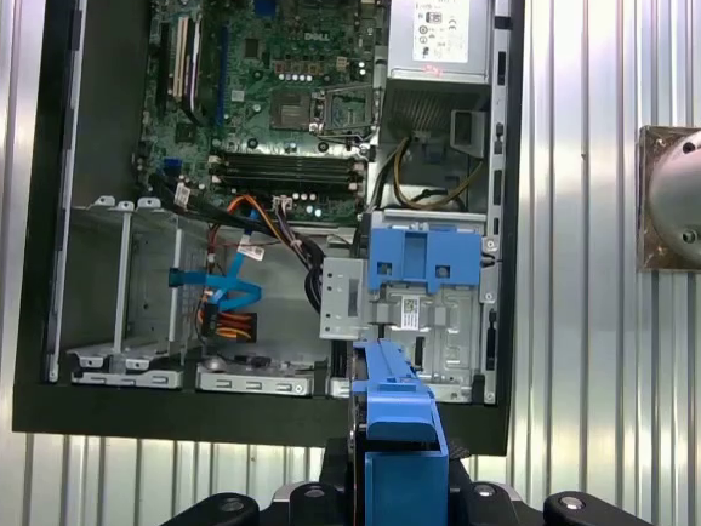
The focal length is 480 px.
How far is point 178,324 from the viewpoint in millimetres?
382

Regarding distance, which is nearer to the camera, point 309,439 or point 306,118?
point 309,439

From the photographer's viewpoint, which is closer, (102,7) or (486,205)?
(486,205)

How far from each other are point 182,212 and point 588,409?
1.543ft

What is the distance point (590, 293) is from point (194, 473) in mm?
473

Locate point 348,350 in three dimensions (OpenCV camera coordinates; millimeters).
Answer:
(-1, 68, 372)

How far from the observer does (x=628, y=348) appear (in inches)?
20.43

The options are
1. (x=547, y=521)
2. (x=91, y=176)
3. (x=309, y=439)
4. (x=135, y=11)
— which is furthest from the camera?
(x=135, y=11)

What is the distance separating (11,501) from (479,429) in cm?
50.2

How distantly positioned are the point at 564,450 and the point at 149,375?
43.1 centimetres

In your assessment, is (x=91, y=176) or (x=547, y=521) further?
(x=91, y=176)

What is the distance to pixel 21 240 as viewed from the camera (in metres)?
0.529

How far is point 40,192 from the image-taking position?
35.3 cm

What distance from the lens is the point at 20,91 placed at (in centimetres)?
54.1

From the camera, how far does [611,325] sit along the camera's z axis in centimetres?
52.1

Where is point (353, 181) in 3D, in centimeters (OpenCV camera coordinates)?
(0.3, -8.4, 50.0)

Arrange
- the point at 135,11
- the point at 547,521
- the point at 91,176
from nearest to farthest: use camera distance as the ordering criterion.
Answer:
1. the point at 547,521
2. the point at 91,176
3. the point at 135,11

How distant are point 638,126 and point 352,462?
1.831ft

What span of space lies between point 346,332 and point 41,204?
24.1 cm

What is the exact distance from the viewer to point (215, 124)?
514 mm

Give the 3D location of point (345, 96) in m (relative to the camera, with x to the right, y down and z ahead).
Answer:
(-0.006, -0.177, 0.516)

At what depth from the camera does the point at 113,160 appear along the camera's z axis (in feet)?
1.454

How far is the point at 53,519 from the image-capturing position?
1.665ft
